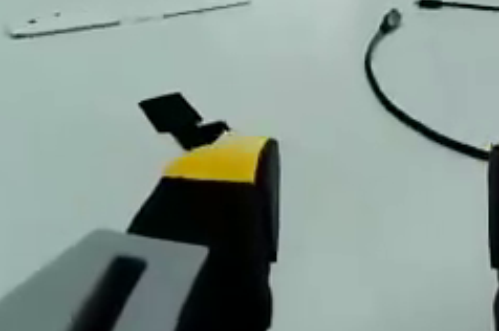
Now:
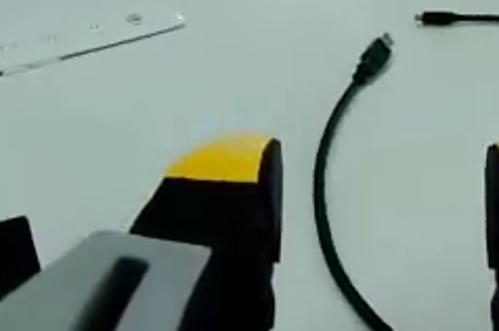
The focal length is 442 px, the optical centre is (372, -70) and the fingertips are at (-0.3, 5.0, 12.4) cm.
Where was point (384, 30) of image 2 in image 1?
[391, 7]
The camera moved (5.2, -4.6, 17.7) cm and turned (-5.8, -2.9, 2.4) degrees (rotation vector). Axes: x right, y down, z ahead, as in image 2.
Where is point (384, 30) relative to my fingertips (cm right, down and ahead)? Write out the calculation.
Same point in image 1: (391, 7)
Lens distortion: small
Corrected for the turn = (391, 7) rotated by (5.8, 2.9, -2.4) degrees = (415, -40)
Parallax in y = -40 - 30 = -70 px
Pixels from centre = -40 - (-70) = 30 px
Depth = (focal length × move down - pixels from centre × move ahead) / parallax = (442 × (-4.6) - 30 × 17.7) / (-70) = (-2033.2 - 531) / (-70) = -2564.2 / (-70) = 36.6 cm
Right of the camera ≈ 1.0 cm
Down from the camera ≈ 8.5 cm
From the fingertips = (right, down, depth) - fingertips = (1.0, 8.5, 36.6) - (-0.3, 5.0, 12.4) = (1.3, 3.5, 24.2) cm
Would closing now pinch that exact spot? no
